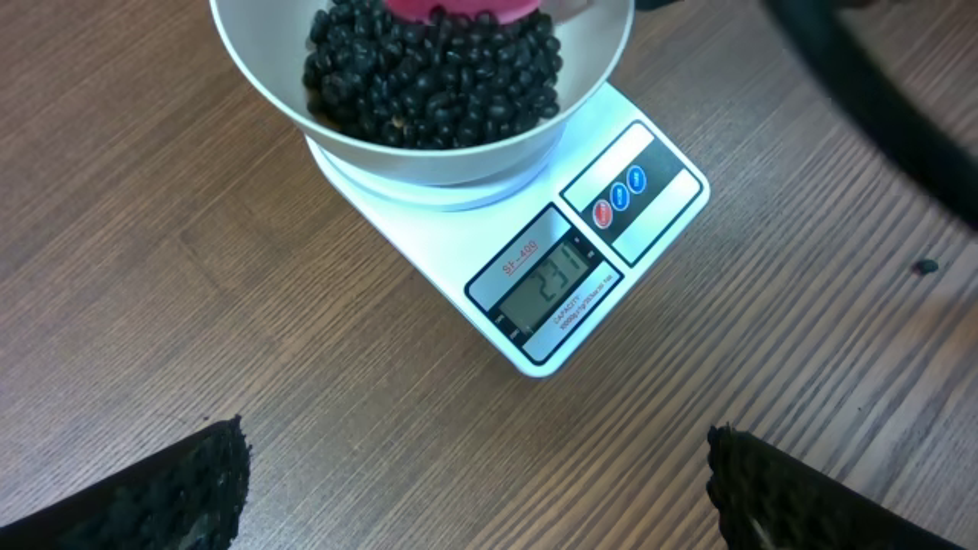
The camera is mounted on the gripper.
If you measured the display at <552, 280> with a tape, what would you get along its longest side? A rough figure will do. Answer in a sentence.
It's about 50 mm long.
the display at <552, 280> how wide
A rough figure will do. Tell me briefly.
The display at <552, 280>: about 20 mm.
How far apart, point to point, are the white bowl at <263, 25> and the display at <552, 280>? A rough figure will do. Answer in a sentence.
It's about 174 mm.
